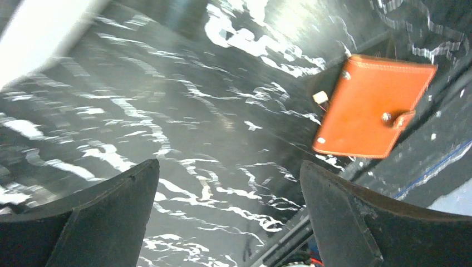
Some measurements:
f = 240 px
Q1. From the wrist camera view, how far is the brown leather card holder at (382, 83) from the fingertips? Answer in a sentence.
A1. The fingertips are 17.1 cm from the brown leather card holder.

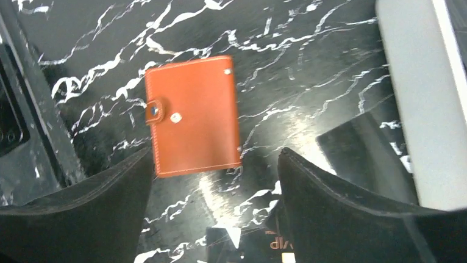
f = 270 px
Q2. From the wrist camera view, how far is the wallet from the fingertips? Answer in a sentence.
A2. The fingertips are 10.2 cm from the wallet.

